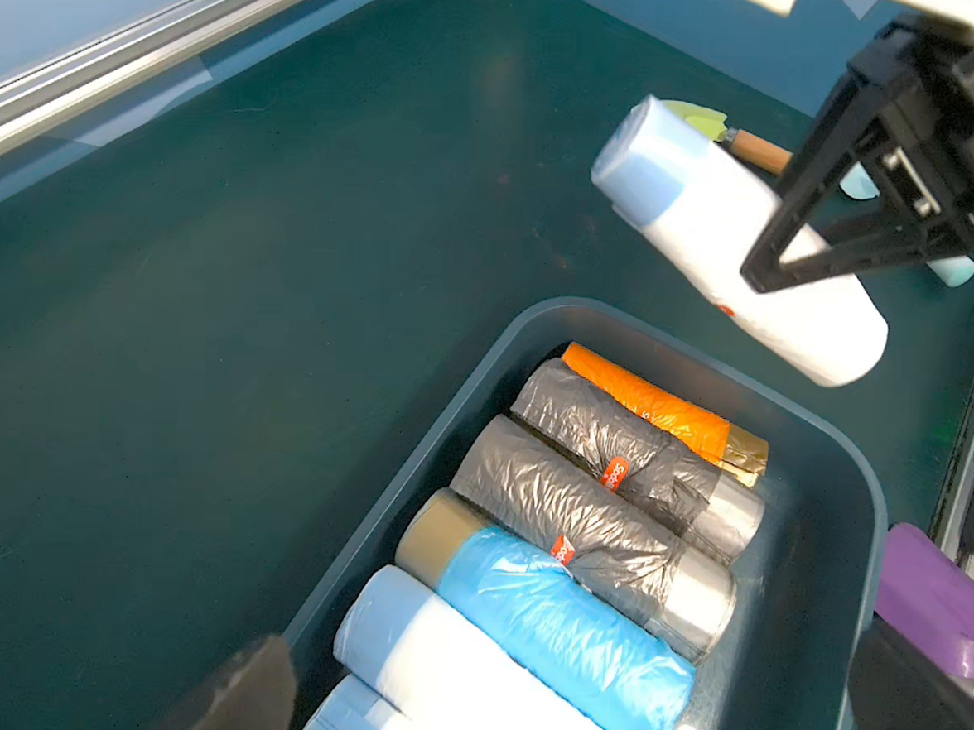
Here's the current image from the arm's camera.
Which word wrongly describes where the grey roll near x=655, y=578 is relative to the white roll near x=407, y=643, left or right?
Left.

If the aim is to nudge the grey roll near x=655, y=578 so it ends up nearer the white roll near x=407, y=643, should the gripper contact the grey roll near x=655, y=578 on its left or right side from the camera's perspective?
Right.

